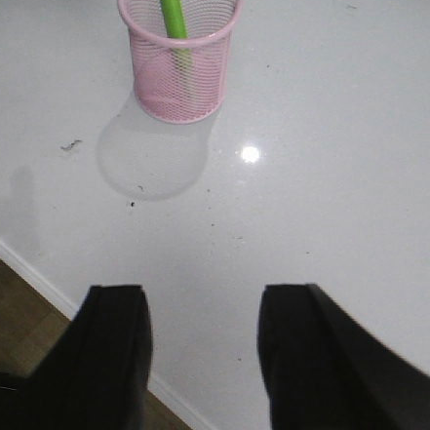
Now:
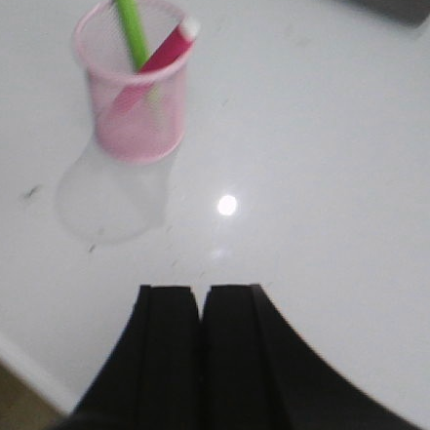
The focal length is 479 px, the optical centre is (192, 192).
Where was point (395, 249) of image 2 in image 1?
out of view
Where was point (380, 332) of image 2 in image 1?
[413, 314]
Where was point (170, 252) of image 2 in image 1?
[206, 217]
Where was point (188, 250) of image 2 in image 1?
[225, 216]
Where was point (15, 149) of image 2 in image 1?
[55, 100]
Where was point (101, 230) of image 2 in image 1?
[139, 190]
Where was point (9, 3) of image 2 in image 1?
out of view
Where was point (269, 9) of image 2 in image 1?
out of view
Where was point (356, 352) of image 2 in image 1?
[387, 331]
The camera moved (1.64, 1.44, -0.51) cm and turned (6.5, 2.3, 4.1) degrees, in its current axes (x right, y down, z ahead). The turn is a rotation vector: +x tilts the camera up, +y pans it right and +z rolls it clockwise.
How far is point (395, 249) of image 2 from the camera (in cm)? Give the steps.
Same point in image 1: out of view, so can't triangulate
Depth ~ 38.3 cm
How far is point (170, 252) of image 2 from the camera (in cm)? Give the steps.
Same point in image 1: (206, 217)
Lens distortion: small
With the camera's turn undone = (206, 217) rotated by (-6.5, -2.3, -4.1) degrees = (191, 272)
Parallax in x = 191 - 170 = 21 px
Pixels from centre = 191 - 192 = -1 px
Depth = (focal length * move right - pixels from centre * move ahead) / parallax = (479 * 1.64 - (-1) * (-0.51)) / 21 = (785.56 - 0.51) / 21 = 785.05 / 21 = 37.4 cm
